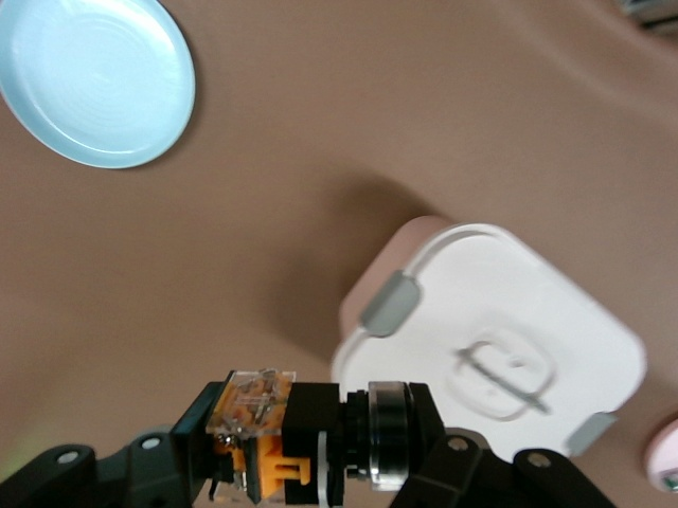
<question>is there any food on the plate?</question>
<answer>no, the plate is empty.</answer>
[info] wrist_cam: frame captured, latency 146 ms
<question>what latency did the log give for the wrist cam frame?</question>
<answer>146 ms</answer>
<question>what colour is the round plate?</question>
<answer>light blue</answer>
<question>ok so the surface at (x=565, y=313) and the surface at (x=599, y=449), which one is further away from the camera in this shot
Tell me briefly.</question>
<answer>The surface at (x=599, y=449) is further away.</answer>
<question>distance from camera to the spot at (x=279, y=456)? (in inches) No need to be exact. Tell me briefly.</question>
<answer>Roughly 5 inches.</answer>
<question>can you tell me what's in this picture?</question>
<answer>a plate and a lidded box with side clips sit on a plain brown surface, with black robot parts across the bottom and a couple of other things cut off at the right edge.</answer>
